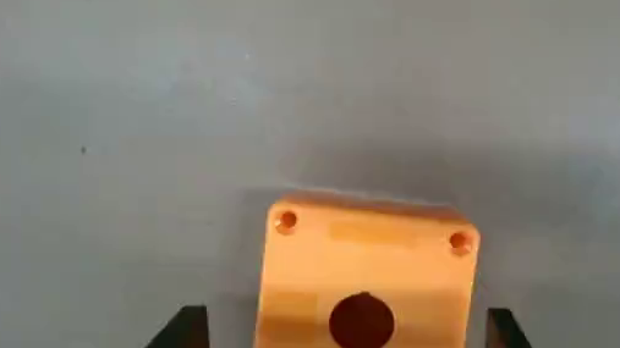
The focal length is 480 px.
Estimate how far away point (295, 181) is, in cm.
18.6
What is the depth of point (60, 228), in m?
0.186
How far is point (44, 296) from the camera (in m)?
0.188
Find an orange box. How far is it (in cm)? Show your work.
Location: (368, 282)
Endpoints: (258, 307), (464, 328)
Size in the image = √((464 − 258)² + (328 − 307)²) = 207 px
Actual size ≈ 6.9 cm
Depth = focal length × actual size ÷ size in the image = 480 × 6.9 ÷ 207 = 16.0 cm
